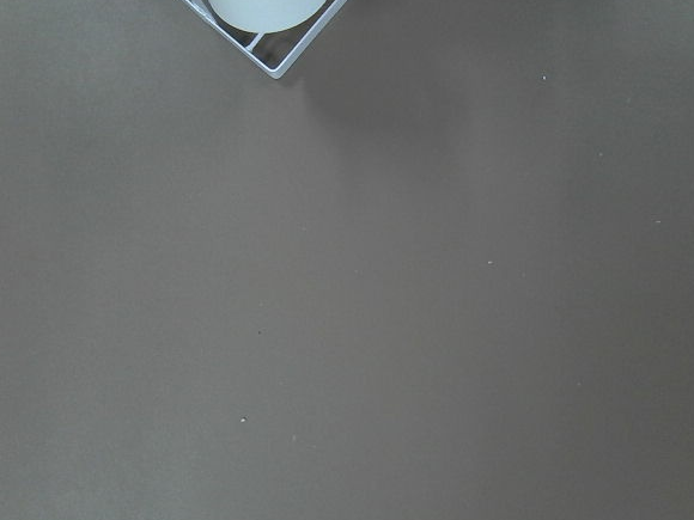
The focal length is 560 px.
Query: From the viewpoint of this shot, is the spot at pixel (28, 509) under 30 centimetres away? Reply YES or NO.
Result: NO
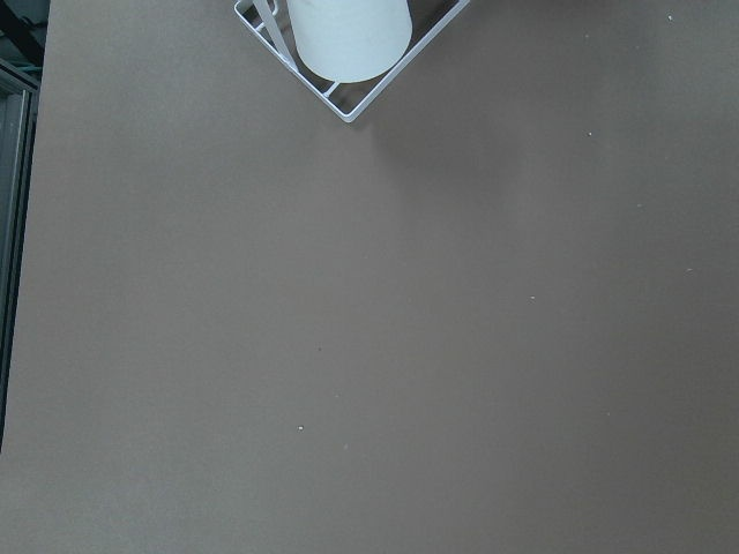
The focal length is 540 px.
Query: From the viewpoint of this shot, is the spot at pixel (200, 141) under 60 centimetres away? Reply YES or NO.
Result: YES
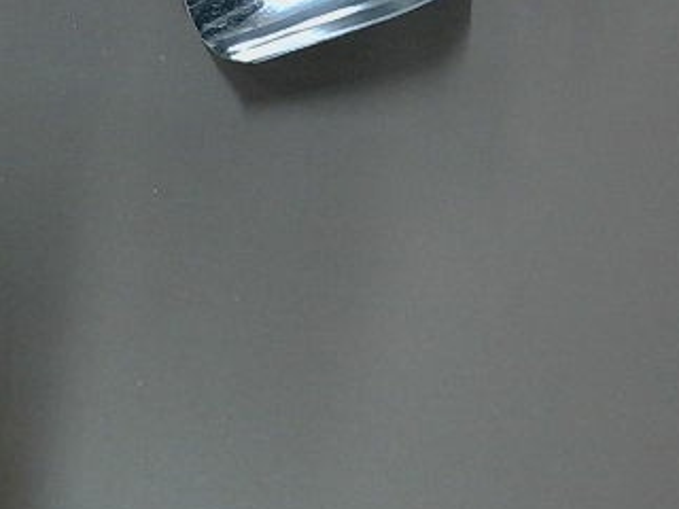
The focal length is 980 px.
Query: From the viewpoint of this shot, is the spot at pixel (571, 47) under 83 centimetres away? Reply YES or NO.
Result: YES
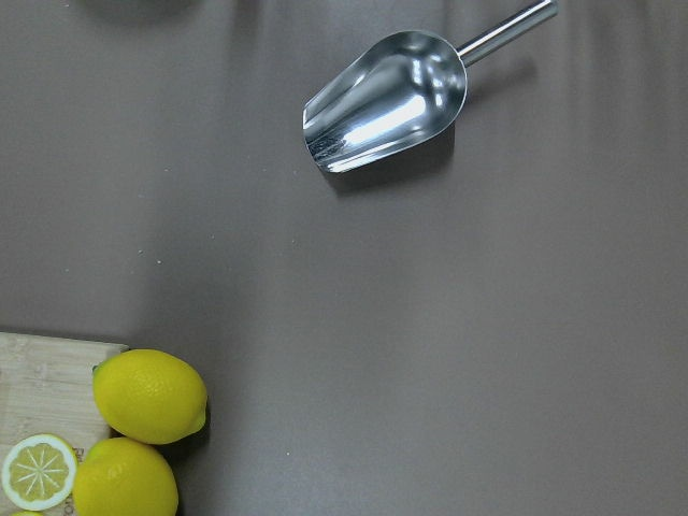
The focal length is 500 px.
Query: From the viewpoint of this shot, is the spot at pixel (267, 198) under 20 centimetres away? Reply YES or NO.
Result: NO
